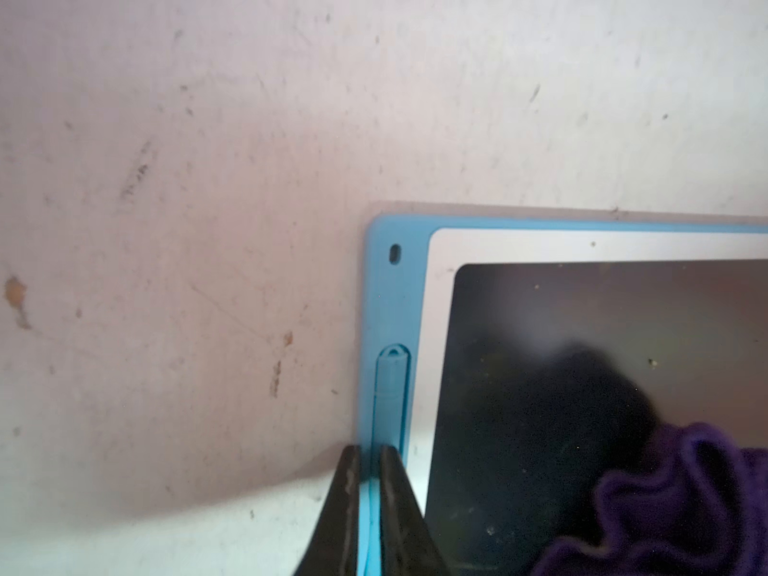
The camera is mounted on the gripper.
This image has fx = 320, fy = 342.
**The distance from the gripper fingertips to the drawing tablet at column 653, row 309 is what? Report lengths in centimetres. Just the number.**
10.4

